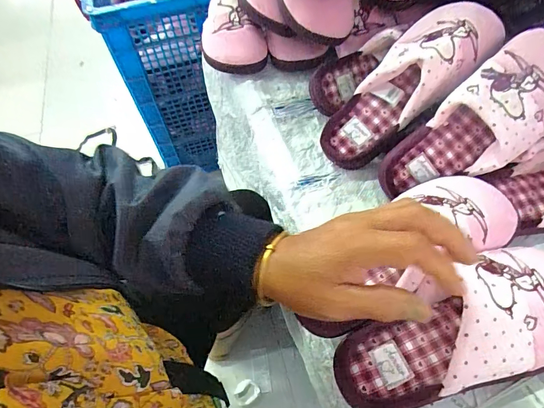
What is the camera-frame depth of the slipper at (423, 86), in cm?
45.4
